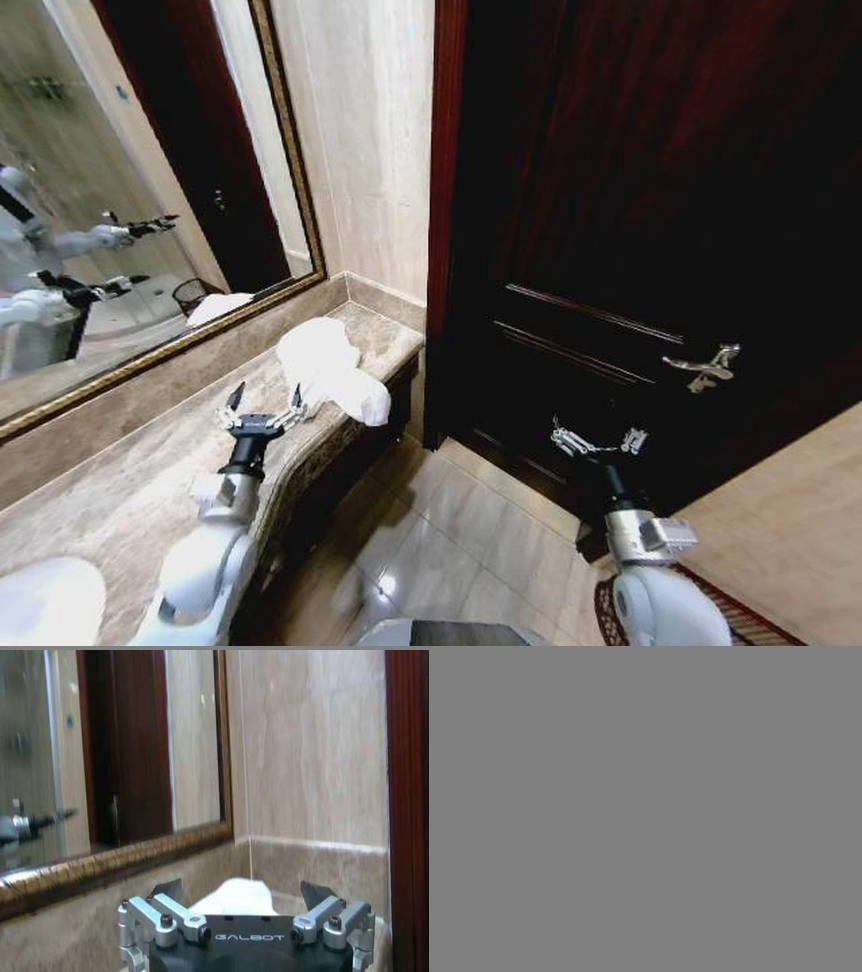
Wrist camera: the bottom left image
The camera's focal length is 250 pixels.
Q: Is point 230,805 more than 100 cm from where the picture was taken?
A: No
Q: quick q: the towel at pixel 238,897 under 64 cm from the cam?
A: Yes
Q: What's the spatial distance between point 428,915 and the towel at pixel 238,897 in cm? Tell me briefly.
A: Around 40.1 cm, point to point.
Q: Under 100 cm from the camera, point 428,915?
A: Yes
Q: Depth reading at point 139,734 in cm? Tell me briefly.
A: Point 139,734 sits about 123.5 cm away.
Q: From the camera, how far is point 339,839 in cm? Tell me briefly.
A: Depth: 59.7 cm.
